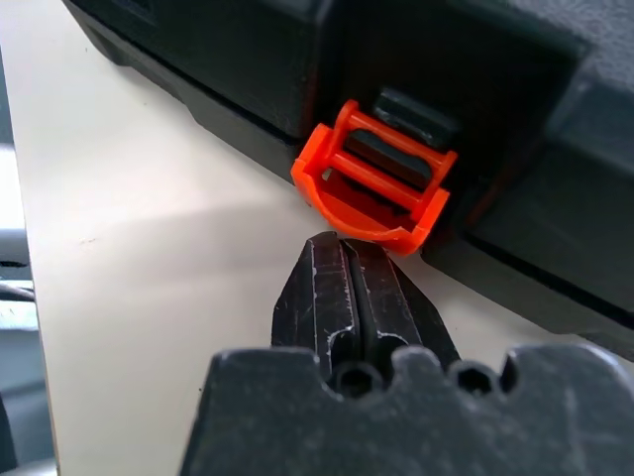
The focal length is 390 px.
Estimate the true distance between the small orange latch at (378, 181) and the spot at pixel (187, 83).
approx. 5 centimetres
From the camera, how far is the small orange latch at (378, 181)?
approx. 7 centimetres
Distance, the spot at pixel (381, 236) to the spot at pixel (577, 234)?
approx. 3 centimetres
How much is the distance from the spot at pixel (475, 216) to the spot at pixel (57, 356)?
approx. 10 centimetres
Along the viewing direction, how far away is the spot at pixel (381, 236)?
approx. 7 centimetres
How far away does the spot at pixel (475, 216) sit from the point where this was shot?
approx. 7 centimetres
